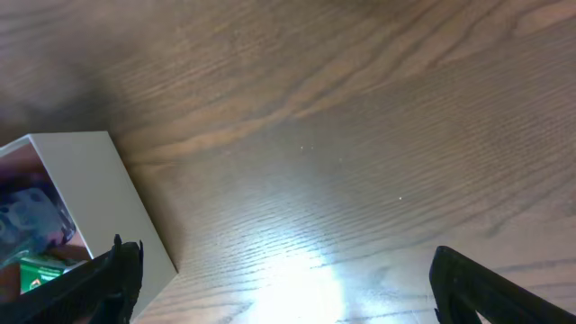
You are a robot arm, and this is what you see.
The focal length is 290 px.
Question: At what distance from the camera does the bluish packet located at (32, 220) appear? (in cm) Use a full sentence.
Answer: In camera coordinates, the bluish packet located at (32, 220) has a depth of 30.9 centimeters.

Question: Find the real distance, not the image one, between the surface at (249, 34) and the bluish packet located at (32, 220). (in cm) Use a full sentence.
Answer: The distance separating the surface at (249, 34) and the bluish packet located at (32, 220) is roughly 30.4 centimeters.

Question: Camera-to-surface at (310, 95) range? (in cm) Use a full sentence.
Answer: The scene depth at the surface at (310, 95) is 30.0 centimeters.

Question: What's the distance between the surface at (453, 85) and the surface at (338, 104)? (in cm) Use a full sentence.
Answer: The direct distance between the surface at (453, 85) and the surface at (338, 104) works out to 11.0 centimeters.

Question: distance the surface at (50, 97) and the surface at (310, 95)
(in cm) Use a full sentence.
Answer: The Euclidean distance from the surface at (50, 97) to the surface at (310, 95) measures 30.5 centimeters.

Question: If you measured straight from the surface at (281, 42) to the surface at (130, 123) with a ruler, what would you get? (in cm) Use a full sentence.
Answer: The surface at (281, 42) and the surface at (130, 123) are 19.3 centimeters apart.

